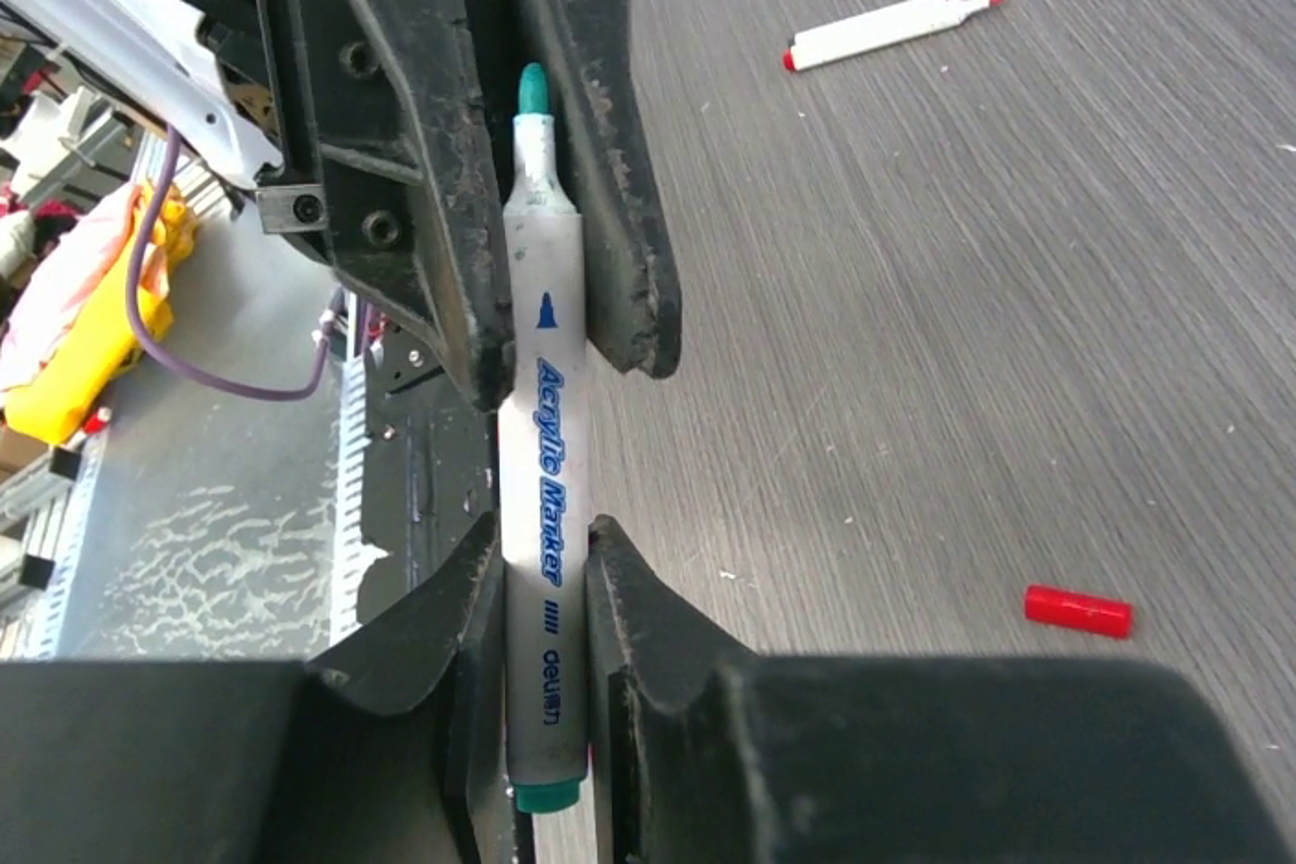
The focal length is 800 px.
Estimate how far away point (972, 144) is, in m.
0.371
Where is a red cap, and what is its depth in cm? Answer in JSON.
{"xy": [1072, 610], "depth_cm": 26.7}
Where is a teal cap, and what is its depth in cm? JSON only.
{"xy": [539, 798], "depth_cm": 11.8}
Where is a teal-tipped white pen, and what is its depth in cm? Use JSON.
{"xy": [544, 439], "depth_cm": 11.3}
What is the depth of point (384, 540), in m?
0.486
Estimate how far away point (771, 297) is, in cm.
40.1
